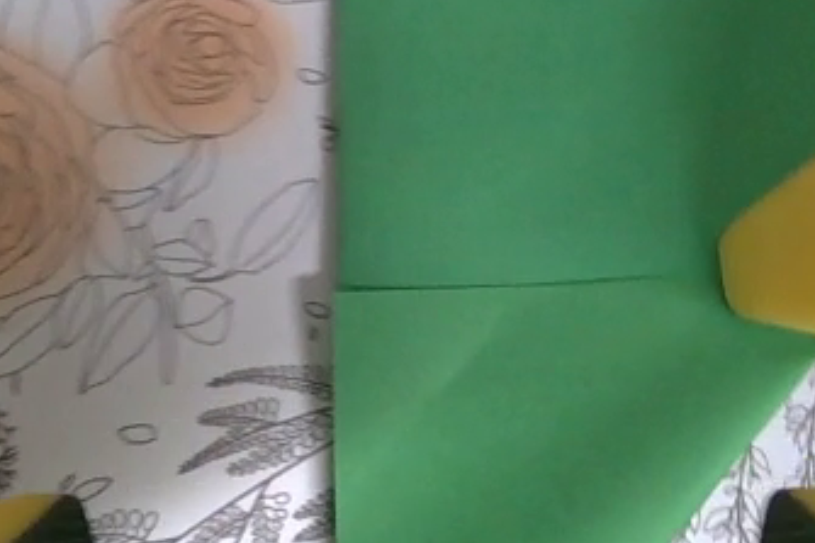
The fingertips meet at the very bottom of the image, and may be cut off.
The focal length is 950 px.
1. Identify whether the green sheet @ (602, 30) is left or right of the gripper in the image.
Right.
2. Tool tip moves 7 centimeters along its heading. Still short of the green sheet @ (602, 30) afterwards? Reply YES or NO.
YES.
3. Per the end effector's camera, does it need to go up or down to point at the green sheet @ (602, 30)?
Up.
